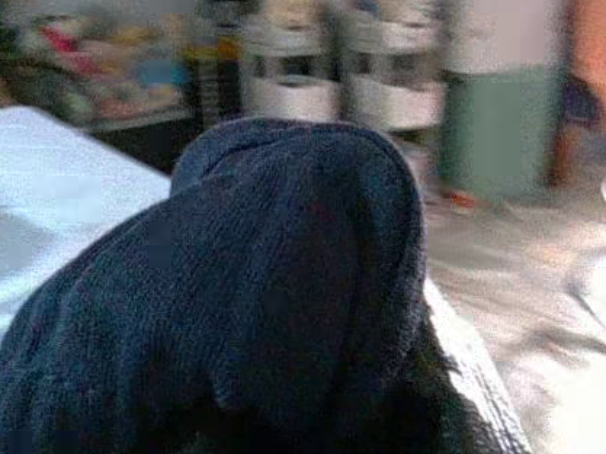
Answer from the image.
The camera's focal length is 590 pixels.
From the camera, how far is the dark cloth at (241, 299)? Round it.

6 cm.

How far into the scene is the spot at (134, 312), counting from the camera? Round it.

6 cm.

Depth of the spot at (250, 292) from the viewer? Round it.

6 cm.

Checking: how far is the spot at (385, 170) from my camera right now? Round it.

7 cm.

Please report the distance between the lens and the spot at (374, 200). Round it.

7 cm.

What distance separates the spot at (356, 147) from the camera? Round it.

7 cm.

How far is the spot at (449, 393) from me, looking through this camera? Round it.

7 cm.

need distance the spot at (449, 393) to the spot at (372, 321)
Round it.

1 cm.

